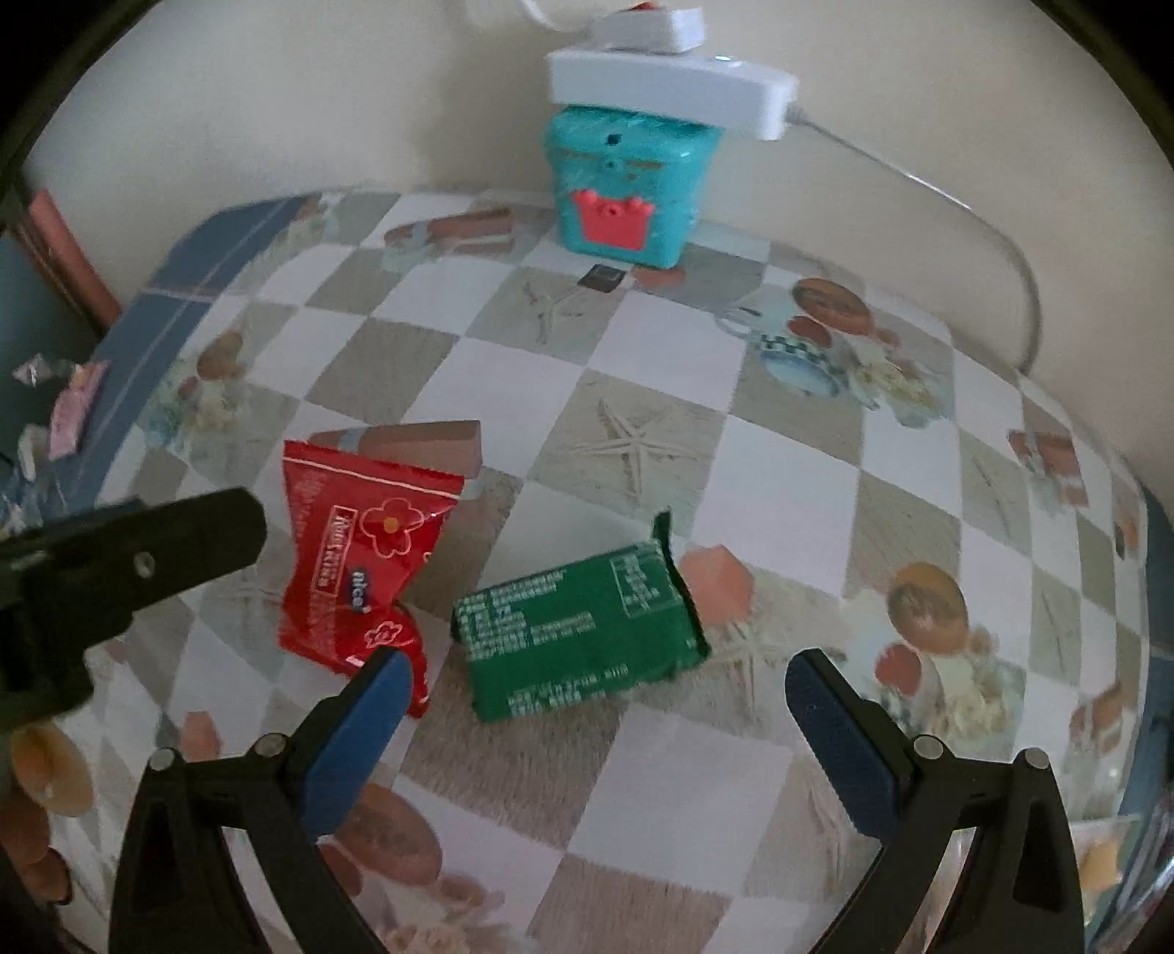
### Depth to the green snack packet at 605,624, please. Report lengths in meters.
The z-distance from the camera to the green snack packet at 605,624 is 0.132 m.

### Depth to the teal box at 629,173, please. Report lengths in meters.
The z-distance from the camera to the teal box at 629,173 is 0.165 m.

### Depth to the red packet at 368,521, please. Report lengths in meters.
The z-distance from the camera to the red packet at 368,521 is 0.125 m.

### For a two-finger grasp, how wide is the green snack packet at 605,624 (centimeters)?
The green snack packet at 605,624 measures 4.1 cm across.

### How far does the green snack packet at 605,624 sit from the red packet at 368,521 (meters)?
distance from the red packet at 368,521 to the green snack packet at 605,624 is roughly 0.078 m

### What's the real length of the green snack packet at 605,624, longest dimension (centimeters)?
The maximum extent of the green snack packet at 605,624 is roughly 7.0 cm.

